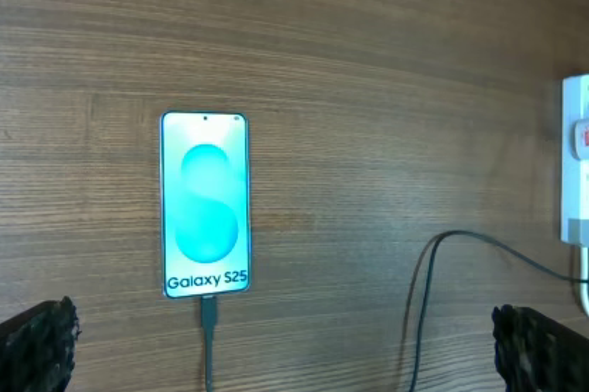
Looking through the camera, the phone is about 37 cm away.
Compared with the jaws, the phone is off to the left.
